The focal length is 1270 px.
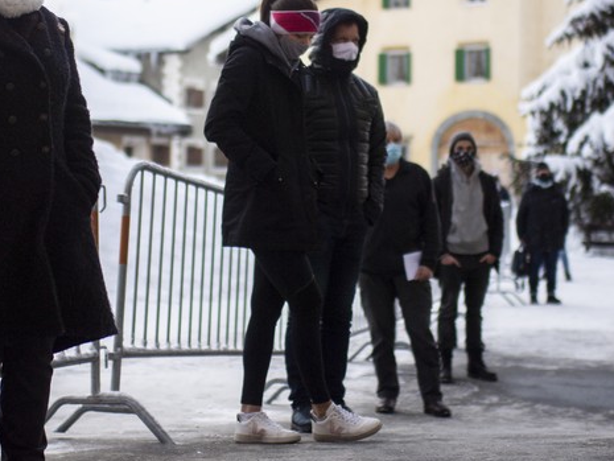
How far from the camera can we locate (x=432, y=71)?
38.7m

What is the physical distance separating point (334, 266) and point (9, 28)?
256 cm

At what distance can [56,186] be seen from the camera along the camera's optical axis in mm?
3714

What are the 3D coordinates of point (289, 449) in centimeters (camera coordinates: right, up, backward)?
(-7, -86, -502)

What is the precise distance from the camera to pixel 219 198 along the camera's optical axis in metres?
8.96

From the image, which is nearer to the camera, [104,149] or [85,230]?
[85,230]

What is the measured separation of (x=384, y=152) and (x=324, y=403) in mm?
1388

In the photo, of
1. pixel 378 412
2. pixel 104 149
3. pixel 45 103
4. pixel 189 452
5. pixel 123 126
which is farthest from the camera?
pixel 123 126

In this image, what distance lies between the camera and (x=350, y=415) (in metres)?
5.49

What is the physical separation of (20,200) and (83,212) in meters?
0.28

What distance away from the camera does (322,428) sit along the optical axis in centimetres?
539

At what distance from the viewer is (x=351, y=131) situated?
5.90 meters

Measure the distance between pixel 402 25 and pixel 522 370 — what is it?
3041 centimetres

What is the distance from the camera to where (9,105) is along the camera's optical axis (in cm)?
358

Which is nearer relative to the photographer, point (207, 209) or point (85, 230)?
point (85, 230)

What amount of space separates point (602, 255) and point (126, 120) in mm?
24713

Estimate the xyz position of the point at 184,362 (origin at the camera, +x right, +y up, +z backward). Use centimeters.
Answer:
(-93, -100, -964)

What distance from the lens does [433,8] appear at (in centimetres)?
3851

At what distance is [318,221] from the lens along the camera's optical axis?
5.52m

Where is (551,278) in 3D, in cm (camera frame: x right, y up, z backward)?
(304, -59, -1599)

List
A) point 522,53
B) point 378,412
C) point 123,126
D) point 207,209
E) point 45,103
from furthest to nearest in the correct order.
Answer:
point 123,126 > point 522,53 > point 207,209 > point 378,412 > point 45,103

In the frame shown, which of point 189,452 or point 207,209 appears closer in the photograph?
point 189,452

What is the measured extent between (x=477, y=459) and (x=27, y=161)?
6.50ft
